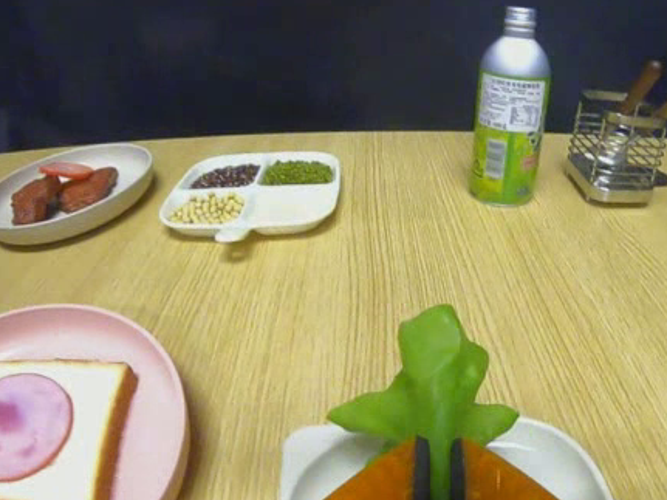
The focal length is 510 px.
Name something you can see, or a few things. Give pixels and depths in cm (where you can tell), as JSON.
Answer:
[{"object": "white tray", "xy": [579, 472], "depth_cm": 18.2}, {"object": "ham slice", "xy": [11, 428]}, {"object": "leafy greens", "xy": [432, 384]}]

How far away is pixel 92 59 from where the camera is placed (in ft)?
2.409

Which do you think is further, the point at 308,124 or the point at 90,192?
the point at 308,124

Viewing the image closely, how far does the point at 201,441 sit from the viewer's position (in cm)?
23.9

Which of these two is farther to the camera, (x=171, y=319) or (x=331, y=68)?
(x=331, y=68)

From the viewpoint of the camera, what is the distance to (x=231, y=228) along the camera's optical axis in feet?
1.351

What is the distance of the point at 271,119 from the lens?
0.758m

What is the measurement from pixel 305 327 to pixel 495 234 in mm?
194

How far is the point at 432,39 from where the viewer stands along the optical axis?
65.1 cm

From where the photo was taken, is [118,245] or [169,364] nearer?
[169,364]

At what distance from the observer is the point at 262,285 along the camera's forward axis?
0.373 meters

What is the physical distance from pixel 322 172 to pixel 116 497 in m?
0.407

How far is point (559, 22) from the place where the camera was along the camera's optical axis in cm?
60.2

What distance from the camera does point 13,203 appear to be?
1.565 feet

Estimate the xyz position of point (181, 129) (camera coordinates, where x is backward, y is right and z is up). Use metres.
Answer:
(-0.788, -0.256, 0.220)

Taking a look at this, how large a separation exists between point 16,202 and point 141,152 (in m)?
0.165

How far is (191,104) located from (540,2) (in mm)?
556

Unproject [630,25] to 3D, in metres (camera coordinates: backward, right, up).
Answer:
(-0.580, 0.417, 0.384)
